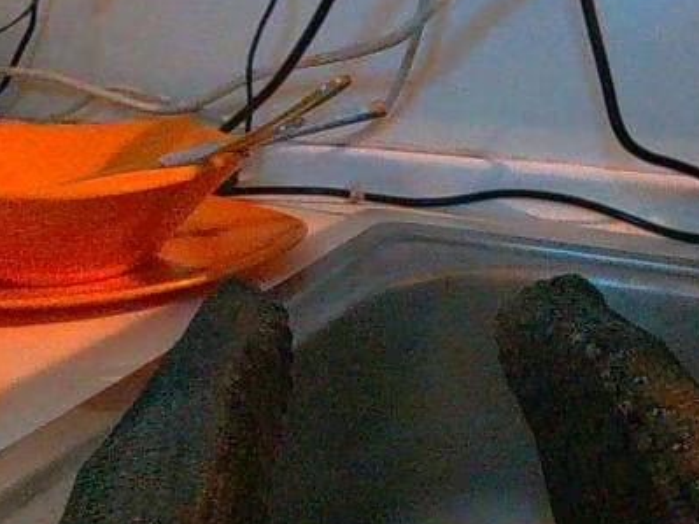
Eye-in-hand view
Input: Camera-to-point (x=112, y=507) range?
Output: Point (x=112, y=507) lies at roughly 6.1 cm from the camera.
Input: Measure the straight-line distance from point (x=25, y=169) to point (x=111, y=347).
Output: The Euclidean distance from point (x=25, y=169) to point (x=111, y=347) measures 17.7 cm.
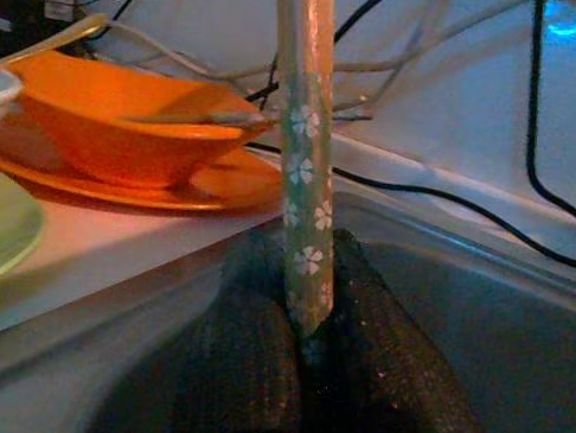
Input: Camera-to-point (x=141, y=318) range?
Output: Point (x=141, y=318) lies at roughly 19.5 cm from the camera.
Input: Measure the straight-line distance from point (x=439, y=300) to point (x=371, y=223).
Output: The Euclidean distance from point (x=439, y=300) to point (x=371, y=223) measures 7.5 cm.
